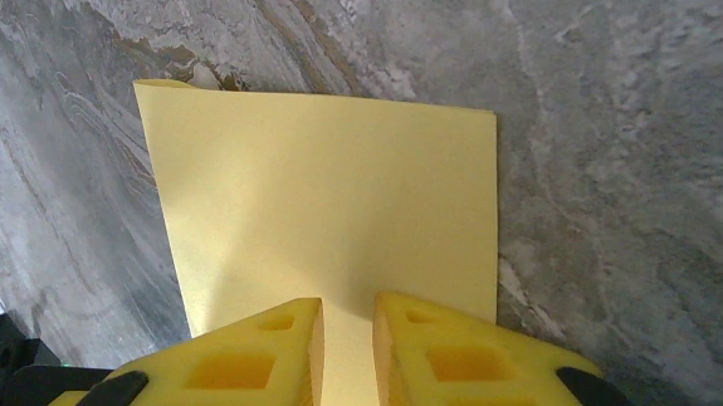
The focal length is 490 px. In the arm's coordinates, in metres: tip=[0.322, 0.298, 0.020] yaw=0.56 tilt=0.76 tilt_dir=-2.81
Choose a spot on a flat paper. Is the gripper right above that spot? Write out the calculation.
Flat paper: pixel (321, 208)
Spot straight below the gripper: (362, 311)
Error right in the image ≈ -0.009 m
Error up in the image ≈ 0.020 m
Image right, in the arm's axes = (cos(yaw), sin(yaw)) = (cos(0.56), sin(0.56)) = (0.847, 0.531)
Image up, in the arm's axes = (-sin(yaw), cos(yaw)) = (-0.531, 0.847)
Move = error right × image right + error up × image up = -0.009 × (0.847, 0.531) + 0.020 × (-0.531, 0.847) = (-0.018, 0.012) m
New position = tip + move = (0.322, 0.298) + (-0.018, 0.012) = (0.304, 0.310) m
Distance to move = √((-0.018)² + 0.012²) = 0.022 m
Lined up (within 0.02 m)? 0.022 ≥ 0.02, so no
